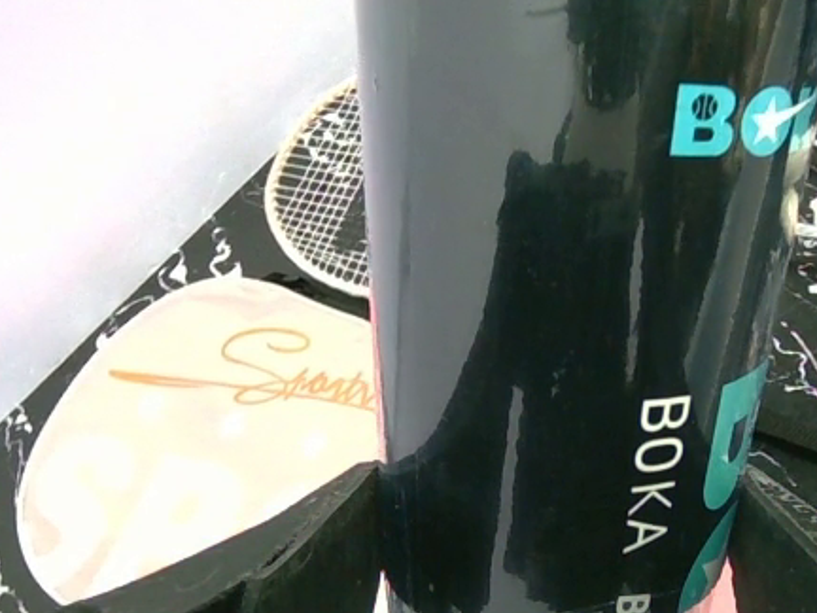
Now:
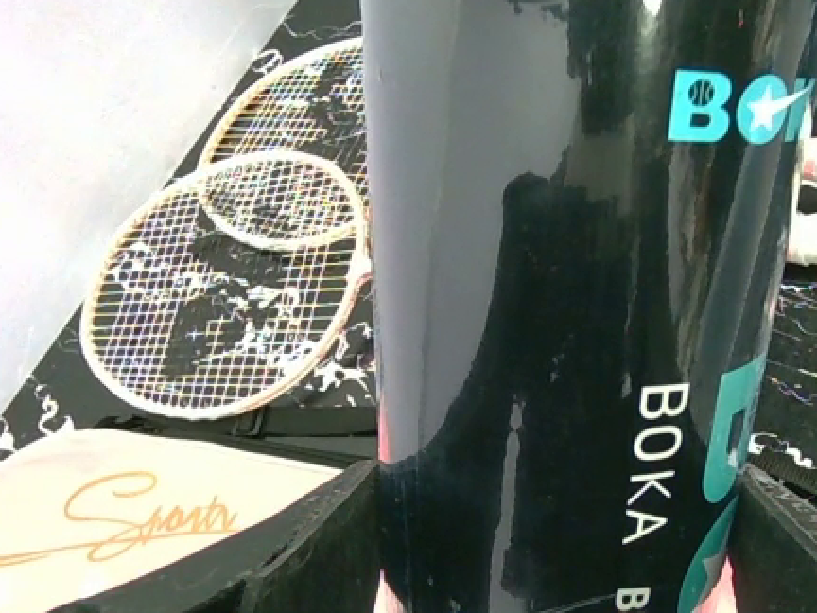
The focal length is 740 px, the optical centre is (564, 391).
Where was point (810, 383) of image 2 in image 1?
out of view
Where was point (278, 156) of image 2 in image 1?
hidden
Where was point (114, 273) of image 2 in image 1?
[305, 138]
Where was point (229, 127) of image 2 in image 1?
hidden
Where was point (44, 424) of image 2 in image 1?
[215, 266]
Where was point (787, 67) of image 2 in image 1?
moved
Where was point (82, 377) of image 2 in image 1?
[258, 230]
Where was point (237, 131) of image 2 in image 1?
hidden
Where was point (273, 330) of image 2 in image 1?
hidden
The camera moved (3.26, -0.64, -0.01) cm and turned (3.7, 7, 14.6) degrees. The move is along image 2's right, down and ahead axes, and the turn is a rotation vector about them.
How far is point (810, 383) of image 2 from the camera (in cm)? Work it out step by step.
Same point in image 1: out of view, so can't triangulate
Depth by eye ≈ 36.0 cm
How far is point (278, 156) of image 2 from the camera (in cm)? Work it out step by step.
Same point in image 1: hidden, so can't triangulate
Depth by eye ≈ 53.6 cm
